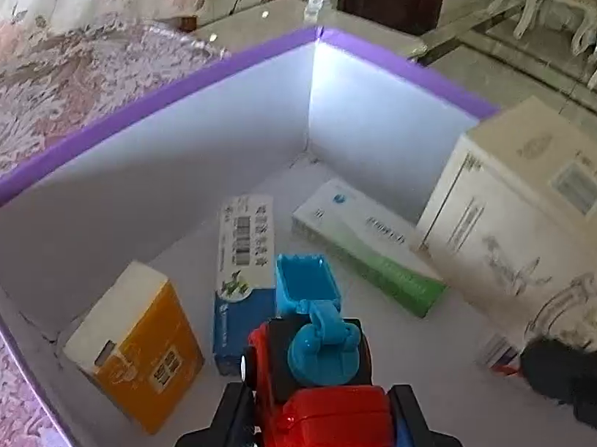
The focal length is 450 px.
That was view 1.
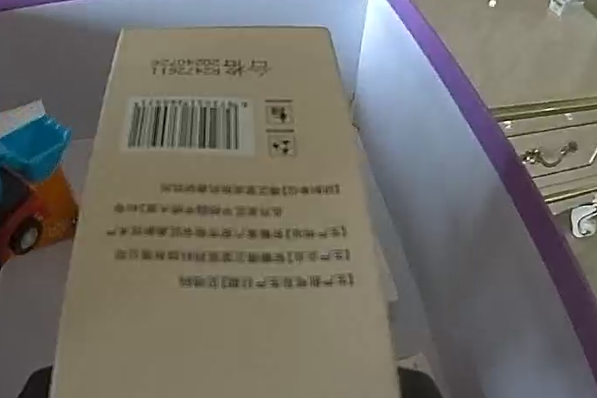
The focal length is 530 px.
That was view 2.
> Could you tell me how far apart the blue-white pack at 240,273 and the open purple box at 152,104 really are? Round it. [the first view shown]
I get 10 cm.
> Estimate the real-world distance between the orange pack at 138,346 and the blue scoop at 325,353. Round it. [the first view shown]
It comes to 9 cm.
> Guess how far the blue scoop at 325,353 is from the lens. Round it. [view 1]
Roughly 11 cm.
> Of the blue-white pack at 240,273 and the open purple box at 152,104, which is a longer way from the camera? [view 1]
The blue-white pack, it's more distant.
